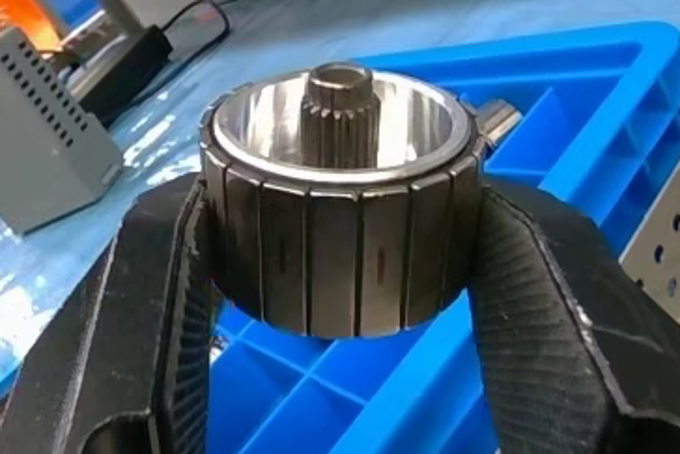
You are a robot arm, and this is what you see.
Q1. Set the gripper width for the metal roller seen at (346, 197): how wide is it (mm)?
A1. 31mm.

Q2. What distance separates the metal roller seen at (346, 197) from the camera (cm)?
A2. 7.7cm.

